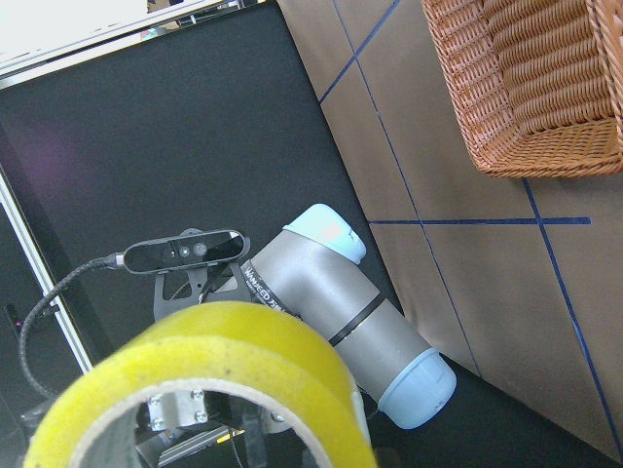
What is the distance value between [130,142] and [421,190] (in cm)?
88.1

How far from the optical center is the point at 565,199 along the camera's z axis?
1.889 feet

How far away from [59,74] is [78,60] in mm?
69

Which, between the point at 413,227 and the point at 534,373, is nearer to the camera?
the point at 534,373

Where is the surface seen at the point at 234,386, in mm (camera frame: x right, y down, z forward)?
(-19, 36, 106)

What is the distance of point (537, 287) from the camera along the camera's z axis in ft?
2.326

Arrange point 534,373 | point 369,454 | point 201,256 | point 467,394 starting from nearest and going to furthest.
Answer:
1. point 369,454
2. point 201,256
3. point 534,373
4. point 467,394

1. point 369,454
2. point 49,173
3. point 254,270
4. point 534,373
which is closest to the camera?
point 369,454

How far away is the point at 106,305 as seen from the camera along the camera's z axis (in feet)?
4.370

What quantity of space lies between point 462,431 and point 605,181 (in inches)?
25.13

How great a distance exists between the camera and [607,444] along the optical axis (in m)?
0.702

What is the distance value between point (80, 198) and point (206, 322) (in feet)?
4.497

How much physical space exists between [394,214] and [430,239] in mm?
170

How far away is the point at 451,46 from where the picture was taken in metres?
0.576

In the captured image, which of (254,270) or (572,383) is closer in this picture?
(254,270)

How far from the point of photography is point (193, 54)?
1.360 m

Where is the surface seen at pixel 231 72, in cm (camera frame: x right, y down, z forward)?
(-25.1, -49.1, 138.4)

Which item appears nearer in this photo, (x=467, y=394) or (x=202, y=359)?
(x=202, y=359)

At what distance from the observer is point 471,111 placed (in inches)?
23.24

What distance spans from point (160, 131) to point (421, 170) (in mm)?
828

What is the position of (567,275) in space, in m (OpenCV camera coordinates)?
(0.358, 0.060, 0.633)

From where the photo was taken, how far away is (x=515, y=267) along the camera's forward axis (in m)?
0.746

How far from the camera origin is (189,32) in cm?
135.3
